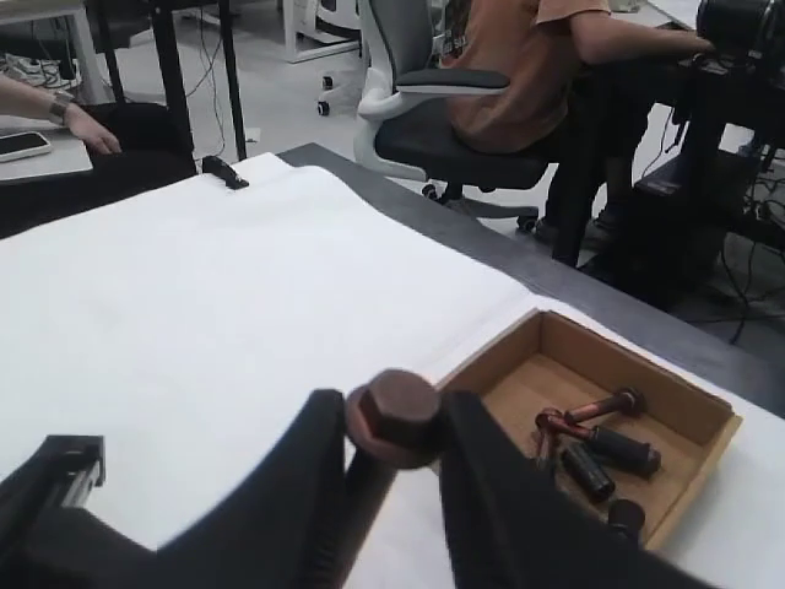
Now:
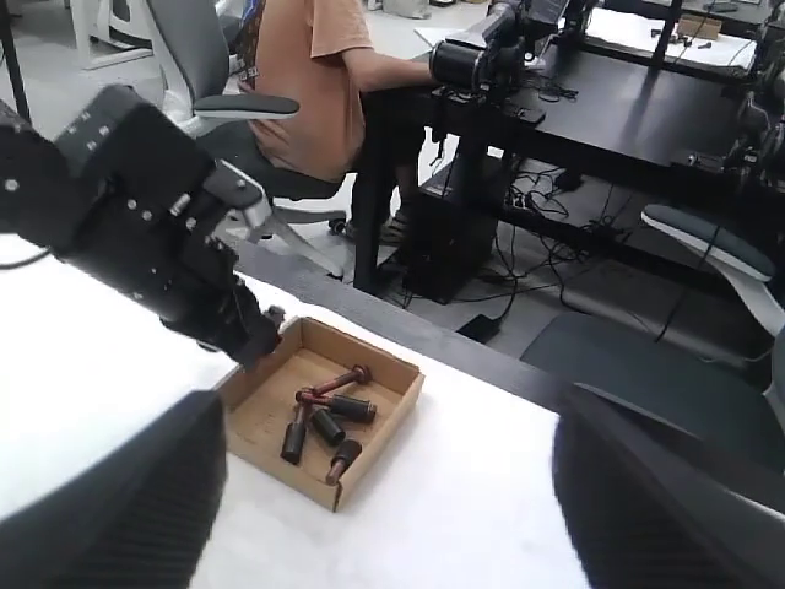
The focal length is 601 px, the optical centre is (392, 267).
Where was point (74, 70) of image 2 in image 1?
[281, 63]
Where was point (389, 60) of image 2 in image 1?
[628, 26]
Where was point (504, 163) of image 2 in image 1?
[748, 158]
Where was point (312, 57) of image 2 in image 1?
[537, 23]
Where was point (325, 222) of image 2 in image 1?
[514, 219]
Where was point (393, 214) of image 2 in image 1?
[595, 214]
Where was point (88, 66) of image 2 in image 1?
[294, 60]
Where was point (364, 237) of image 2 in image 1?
[568, 234]
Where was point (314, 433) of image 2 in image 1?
[566, 479]
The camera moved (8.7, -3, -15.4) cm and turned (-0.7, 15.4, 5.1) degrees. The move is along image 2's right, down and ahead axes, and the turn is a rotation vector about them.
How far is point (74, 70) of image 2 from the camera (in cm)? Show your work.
Same point in image 1: (281, 63)
Lens distortion: small
With the camera's turn undone = (281, 63) rotated by (0.7, -15.4, -5.1) degrees = (79, 54)
Disparity in y = 54 - 70 = -16 px
Pixels from centre = 54 - 267 = -213 px
Depth = (focal length * move down - pixels from centre * move ahead) / disparity = (601 * (-3) - (-213) * (-15.4)) / (-16) = (-1803 - 3280.2) / (-16) = -5083.2 / (-16) = 317.7 cm
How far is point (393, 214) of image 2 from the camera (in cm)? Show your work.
Same point in image 1: (595, 214)
Lens distortion: small
With the camera's turn undone = (595, 214) rotated by (0.7, -15.4, -5.1) degrees = (421, 199)
Disparity in x = 421 - 393 = 28 px
Pixels from centre = 421 - 392 = 29 px
Depth = (focal length * move right - pixels from centre * move ahead) / disparity = (601 * 8.7 - 29 * (-15.4)) / 28 = (5228.7 - (-446.6)) / 28 = 5675.3 / 28 = 202.7 cm
